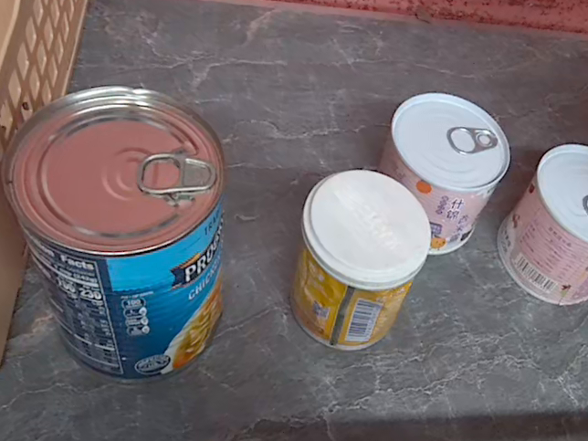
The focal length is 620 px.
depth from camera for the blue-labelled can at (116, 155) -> ~26.1 cm
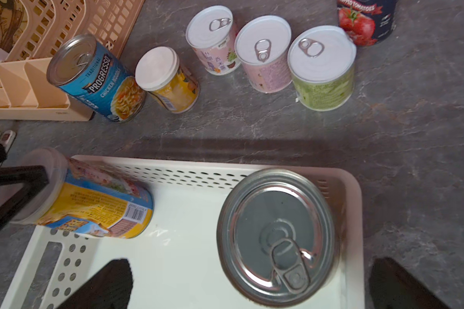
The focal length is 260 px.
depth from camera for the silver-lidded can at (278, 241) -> ~18.3 cm
